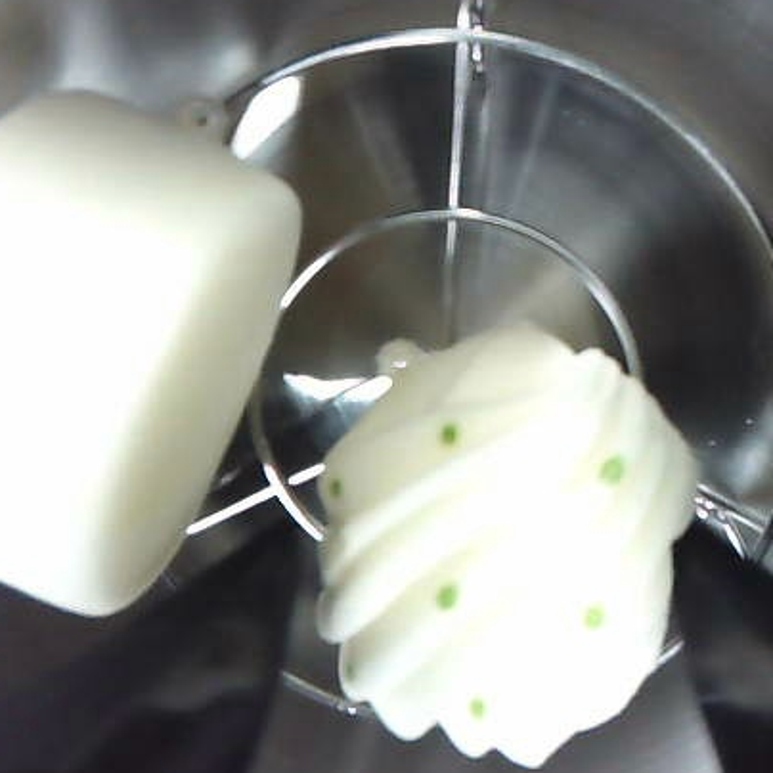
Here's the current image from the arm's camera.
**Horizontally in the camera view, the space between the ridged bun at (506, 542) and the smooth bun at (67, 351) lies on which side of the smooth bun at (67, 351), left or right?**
right

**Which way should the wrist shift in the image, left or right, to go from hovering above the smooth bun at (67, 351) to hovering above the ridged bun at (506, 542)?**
right

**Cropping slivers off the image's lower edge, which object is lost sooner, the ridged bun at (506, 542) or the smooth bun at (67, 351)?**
the ridged bun

